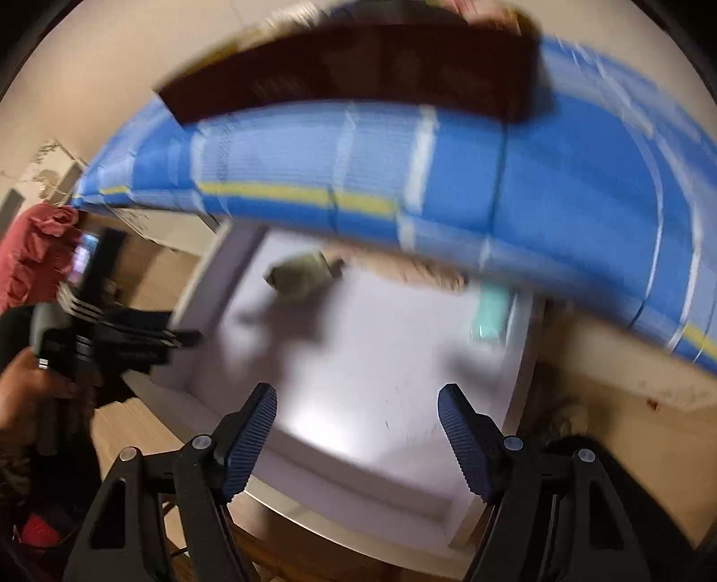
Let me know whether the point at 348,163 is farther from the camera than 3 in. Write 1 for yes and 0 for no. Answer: 1
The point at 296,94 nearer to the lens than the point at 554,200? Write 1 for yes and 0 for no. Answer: 0
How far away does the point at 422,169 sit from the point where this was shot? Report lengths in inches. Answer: About 4.6 in
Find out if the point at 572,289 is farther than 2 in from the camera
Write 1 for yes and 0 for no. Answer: 1
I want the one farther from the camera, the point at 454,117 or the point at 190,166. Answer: The point at 190,166
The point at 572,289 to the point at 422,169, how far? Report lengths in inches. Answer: About 3.9 in
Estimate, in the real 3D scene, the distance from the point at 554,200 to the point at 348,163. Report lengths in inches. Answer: About 4.1 in
